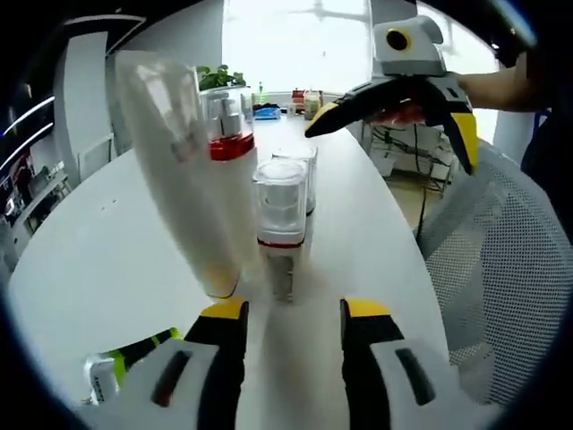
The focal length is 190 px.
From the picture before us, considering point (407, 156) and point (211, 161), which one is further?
point (407, 156)

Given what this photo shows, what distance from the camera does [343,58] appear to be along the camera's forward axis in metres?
1.58

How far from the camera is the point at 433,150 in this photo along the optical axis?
1.75 meters

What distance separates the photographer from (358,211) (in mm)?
272

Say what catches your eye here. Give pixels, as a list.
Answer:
- small clear-capped bottle (282, 224)
- counter (98, 251)

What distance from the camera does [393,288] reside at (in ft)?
0.55

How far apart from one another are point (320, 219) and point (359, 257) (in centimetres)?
7.8

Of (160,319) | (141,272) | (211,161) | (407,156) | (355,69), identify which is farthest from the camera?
(407,156)

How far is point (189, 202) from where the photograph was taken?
0.08 metres

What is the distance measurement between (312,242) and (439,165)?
2884 millimetres

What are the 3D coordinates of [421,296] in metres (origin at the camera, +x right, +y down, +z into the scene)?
(0.141, 0.088, 0.153)

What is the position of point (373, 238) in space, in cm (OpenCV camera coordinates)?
(10.8, 3.1, 22.6)

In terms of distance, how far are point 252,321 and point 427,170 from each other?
2885 mm

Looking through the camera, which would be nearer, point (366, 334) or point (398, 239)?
point (366, 334)

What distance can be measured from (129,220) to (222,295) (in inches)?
10.80

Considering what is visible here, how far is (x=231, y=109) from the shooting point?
0.11 metres

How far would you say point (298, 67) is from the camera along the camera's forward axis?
1733 millimetres

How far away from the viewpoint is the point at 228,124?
0.11m
